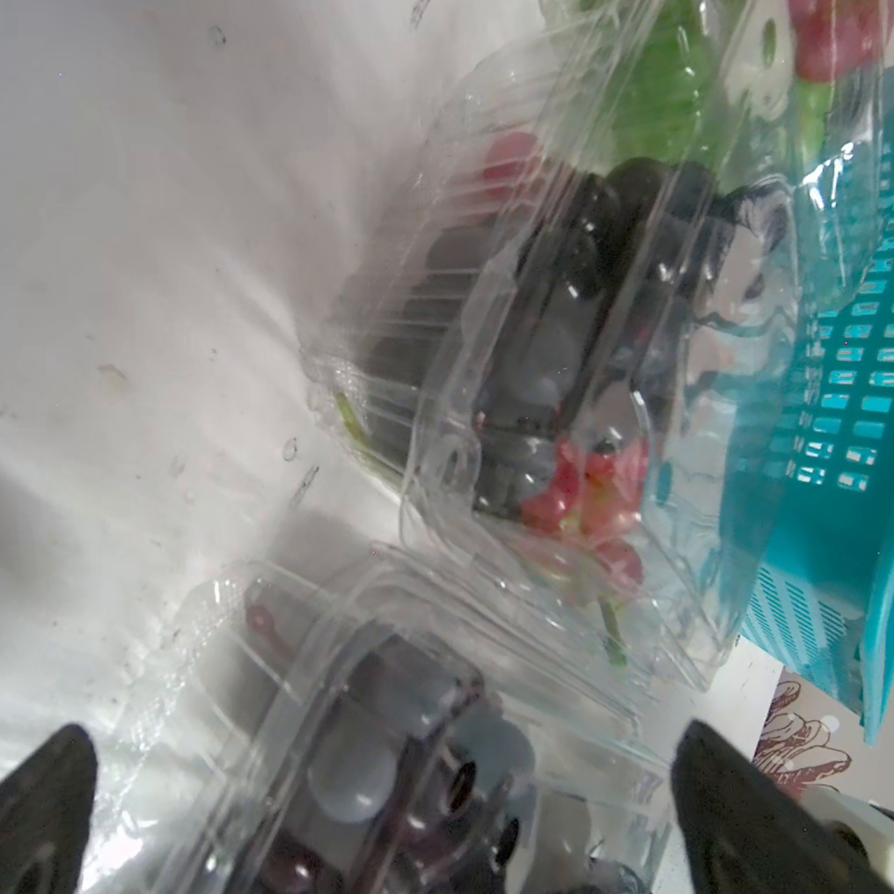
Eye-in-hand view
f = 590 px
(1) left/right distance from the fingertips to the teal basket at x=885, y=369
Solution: 20.0 cm right
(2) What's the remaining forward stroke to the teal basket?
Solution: 15.4 cm
